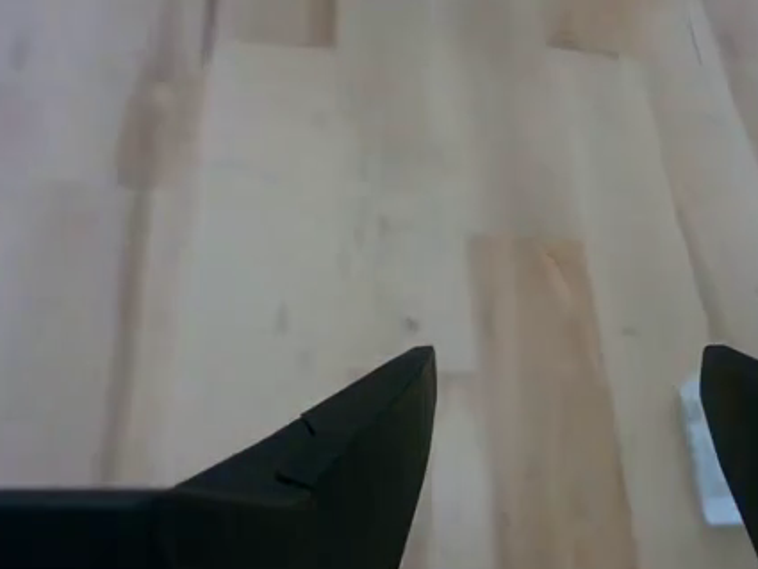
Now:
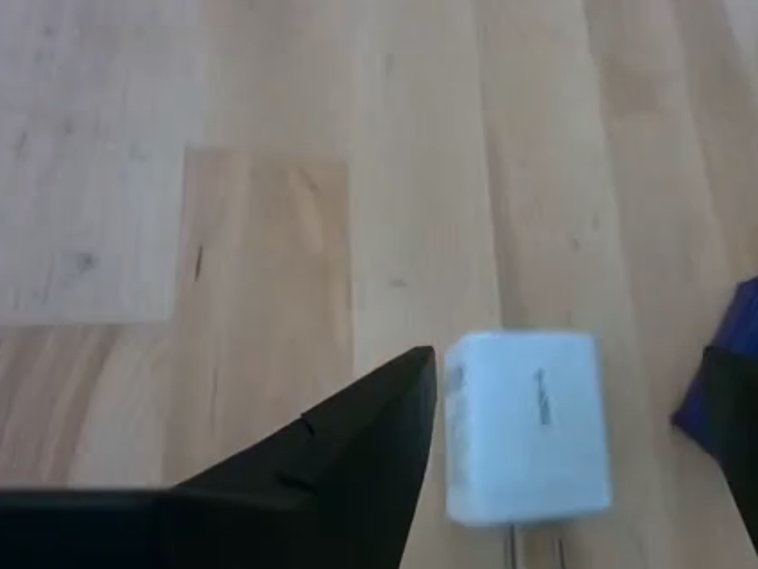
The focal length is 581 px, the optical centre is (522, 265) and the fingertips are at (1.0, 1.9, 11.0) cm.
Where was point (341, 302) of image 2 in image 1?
[594, 352]
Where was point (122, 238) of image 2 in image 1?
[432, 306]
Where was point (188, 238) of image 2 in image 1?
[478, 306]
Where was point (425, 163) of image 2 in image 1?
[634, 235]
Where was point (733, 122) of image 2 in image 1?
out of view
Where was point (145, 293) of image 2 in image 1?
[454, 350]
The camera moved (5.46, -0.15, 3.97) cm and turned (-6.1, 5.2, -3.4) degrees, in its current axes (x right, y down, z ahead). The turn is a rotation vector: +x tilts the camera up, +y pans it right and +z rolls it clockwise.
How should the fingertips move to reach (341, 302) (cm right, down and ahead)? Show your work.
Same point in image 1: (594, 352)
Lens distortion: small
With the camera's turn undone = (594, 352) rotated by (6.1, -5.2, 3.4) degrees = (537, 292)
Parallax in x = 537 − 341 = 196 px
Pixels from centre = 537 − 522 = 15 px
Depth = (focal length × move right − pixels from centre × move ahead) ÷ parallax = (581 × 5.46 − 15 × 3.97) ÷ 196 = (3172.26 − 59.55) ÷ 196 = 3112.71 ÷ 196 = 15.9 cm
Right of the camera = (x − centre x) × depth ÷ focal length = (341 − 522) × 15.9 ÷ 581 = -5.0 cm
Down from the camera = (y − centre y) × depth ÷ focal length = (302 − 265) × 15.9 ÷ 581 = 1.0 cm
From the fingertips = (right, down, depth) − fingertips = (-5.0, 1.0, 15.9) − (1.0, 1.9, 11.0) = (-6.0, -0.9, 4.9) cm
If I closed now, would that point be between the fingertips? no
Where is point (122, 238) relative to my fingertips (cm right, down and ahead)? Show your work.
Same point in image 1: (432, 306)
Lens distortion: small
With the camera's turn undone = (432, 306) rotated by (6.1, -5.2, 3.4) degrees = (377, 237)
Parallax in x = 377 − 122 = 255 px
Pixels from centre = 377 − 522 = -145 px
Depth = (focal length × move right − pixels from centre × move ahead) ÷ parallax = (581 × 5.46 − (-145) × 3.97) ÷ 255 = (3172.26 − (-575.65)) ÷ 255 = 3747.91 ÷ 255 = 14.7 cm
Right of the camera ≈ -10.3 cm
Down from the camera ≈ -0.7 cm
From the fingertips = (right, down, depth) − fingertips = (-10.3, -0.7, 14.7) − (1.0, 1.9, 11.0) = (-11.3, -2.6, 3.7) cm
If I closed now, would that point be between the fingertips? no
